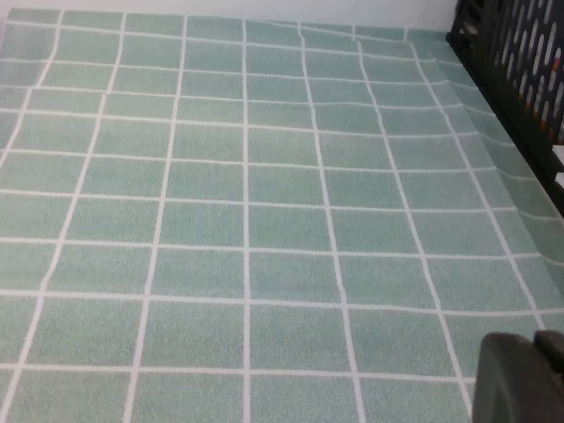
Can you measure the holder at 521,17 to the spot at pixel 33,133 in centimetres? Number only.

34.9

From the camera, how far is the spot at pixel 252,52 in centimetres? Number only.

53.7

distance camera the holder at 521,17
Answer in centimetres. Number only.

47.6

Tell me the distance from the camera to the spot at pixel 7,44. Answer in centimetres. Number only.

50.4

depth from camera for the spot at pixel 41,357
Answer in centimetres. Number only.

28.4

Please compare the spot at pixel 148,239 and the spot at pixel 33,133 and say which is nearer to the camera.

spot at pixel 148,239

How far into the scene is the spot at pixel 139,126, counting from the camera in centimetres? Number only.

43.7

